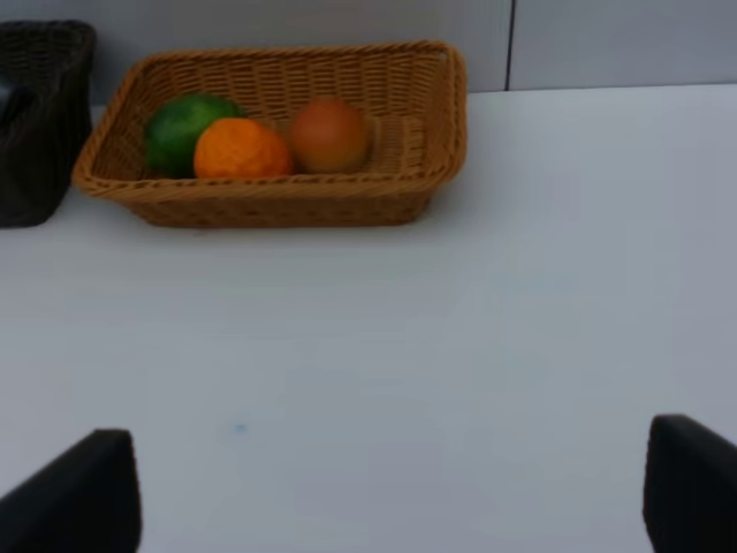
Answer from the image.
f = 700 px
[request] How far back from the lens is the tan basket seen at <278, 202>? Report lengths in inches. Answer in JSON.
[reply] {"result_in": 20.3}
[request] How far into the scene is pixel <673, 448>, counting from the camera? Report lengths in inches. Answer in JSON.
[reply] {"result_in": 4.3}
[request] how far between the tan basket seen at <278, 202> and pixel <645, 77>
Report lengths in inches. Answer in JSON.
[reply] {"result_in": 13.9}
[request] Please report the distance between the lens and pixel <373, 505>. Report lengths in inches. Answer in JSON.
[reply] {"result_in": 15.5}
[request] Report the depth value at pixel <191, 502>. Report lengths in inches. Answer in JSON.
[reply] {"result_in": 16.0}
